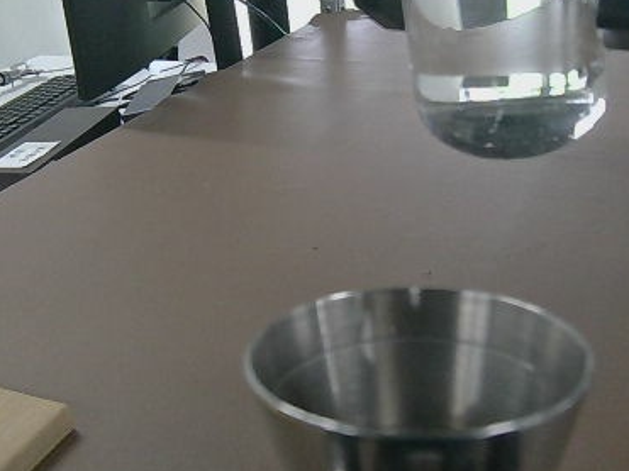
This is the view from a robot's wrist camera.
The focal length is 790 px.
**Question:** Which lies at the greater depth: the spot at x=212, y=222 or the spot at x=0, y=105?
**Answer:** spot at x=0, y=105

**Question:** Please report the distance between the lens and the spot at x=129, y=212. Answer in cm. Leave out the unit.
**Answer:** 69.9

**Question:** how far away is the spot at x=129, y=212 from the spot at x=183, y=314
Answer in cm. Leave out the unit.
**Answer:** 18.6

